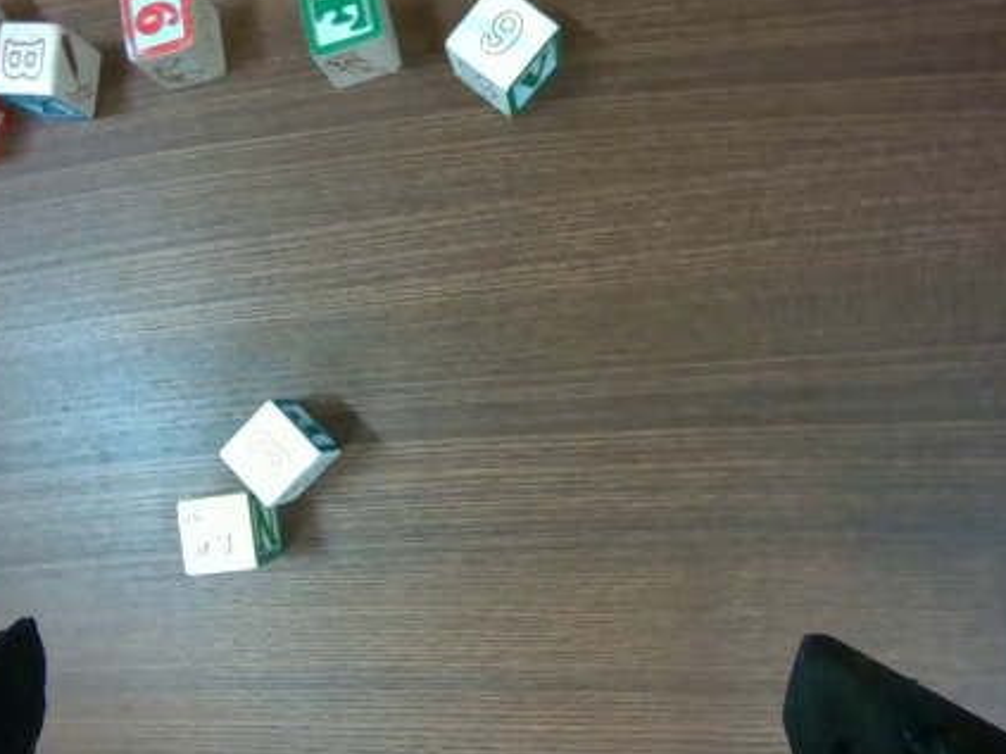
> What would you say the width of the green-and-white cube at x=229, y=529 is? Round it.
4 cm
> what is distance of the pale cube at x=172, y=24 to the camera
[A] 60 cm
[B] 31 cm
B
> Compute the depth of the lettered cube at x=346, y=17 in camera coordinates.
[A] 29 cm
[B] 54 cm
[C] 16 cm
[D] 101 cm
A
